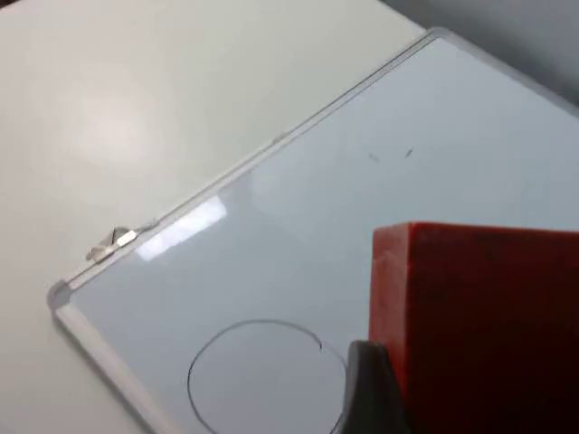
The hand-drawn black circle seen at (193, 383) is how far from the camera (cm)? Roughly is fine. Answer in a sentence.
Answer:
The camera is separated from the hand-drawn black circle seen at (193, 383) by 46 cm.
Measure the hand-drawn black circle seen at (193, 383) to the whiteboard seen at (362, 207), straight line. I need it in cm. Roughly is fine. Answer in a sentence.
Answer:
A string stretched from the hand-drawn black circle seen at (193, 383) to the whiteboard seen at (362, 207) would measure 24 cm.
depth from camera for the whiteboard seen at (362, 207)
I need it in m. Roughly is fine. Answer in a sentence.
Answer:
From the lens, the whiteboard seen at (362, 207) is about 0.57 m away.
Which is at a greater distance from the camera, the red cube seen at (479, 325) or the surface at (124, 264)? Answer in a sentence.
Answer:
Comparing the surface at (124, 264) and the red cube seen at (479, 325), the more distant object is the surface at (124, 264).
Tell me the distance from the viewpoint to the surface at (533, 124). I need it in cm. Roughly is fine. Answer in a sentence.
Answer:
In this image, the depth of the surface at (533, 124) is roughly 65 cm.
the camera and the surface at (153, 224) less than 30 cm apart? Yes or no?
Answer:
no
